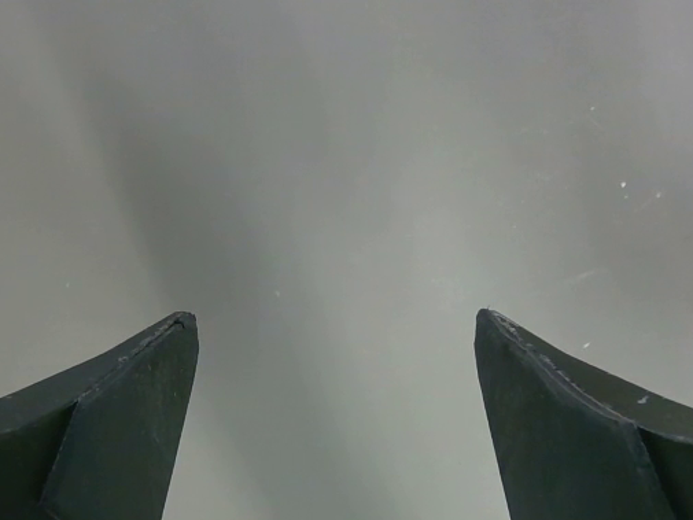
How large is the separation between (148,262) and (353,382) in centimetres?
13.3

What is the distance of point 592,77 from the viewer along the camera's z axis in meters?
0.280

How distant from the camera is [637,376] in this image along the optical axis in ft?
1.051

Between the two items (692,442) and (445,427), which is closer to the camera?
(692,442)

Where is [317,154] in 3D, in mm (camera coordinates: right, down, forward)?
(-15, -55, 281)

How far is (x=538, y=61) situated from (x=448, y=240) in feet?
0.340

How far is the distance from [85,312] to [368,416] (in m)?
0.172

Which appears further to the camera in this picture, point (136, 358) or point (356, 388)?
point (356, 388)

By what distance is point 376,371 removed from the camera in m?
0.310

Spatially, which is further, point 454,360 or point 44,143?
point 454,360

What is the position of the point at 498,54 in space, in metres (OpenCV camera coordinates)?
(0.078, -0.105, 0.275)

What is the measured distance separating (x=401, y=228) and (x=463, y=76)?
8.5 cm

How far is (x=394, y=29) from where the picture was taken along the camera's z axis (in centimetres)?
26.9

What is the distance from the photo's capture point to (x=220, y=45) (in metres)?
0.266

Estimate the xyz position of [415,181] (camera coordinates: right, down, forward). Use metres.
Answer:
(0.036, -0.042, 0.287)

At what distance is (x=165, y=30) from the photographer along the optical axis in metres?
0.263

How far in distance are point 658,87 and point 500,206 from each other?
10.2 cm

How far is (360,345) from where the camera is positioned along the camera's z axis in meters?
0.306

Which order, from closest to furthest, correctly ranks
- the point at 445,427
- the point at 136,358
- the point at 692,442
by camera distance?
the point at 692,442 < the point at 136,358 < the point at 445,427

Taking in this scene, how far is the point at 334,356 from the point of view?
307 millimetres

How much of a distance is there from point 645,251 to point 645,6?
129 mm

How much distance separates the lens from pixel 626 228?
30.0 centimetres

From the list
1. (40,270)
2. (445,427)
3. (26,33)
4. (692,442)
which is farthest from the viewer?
(445,427)
